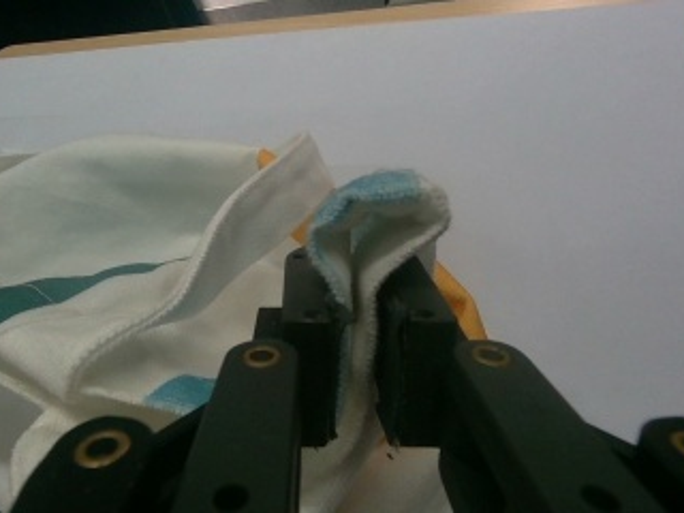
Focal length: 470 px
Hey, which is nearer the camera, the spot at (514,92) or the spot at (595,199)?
The spot at (595,199).
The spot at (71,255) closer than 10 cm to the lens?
Nope.
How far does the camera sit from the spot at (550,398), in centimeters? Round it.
Approximately 6 cm.
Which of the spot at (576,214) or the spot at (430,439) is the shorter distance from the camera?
The spot at (430,439).
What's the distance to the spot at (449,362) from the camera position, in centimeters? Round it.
Approximately 7 cm.
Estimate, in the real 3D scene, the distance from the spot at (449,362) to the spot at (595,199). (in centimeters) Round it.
Approximately 20 cm.
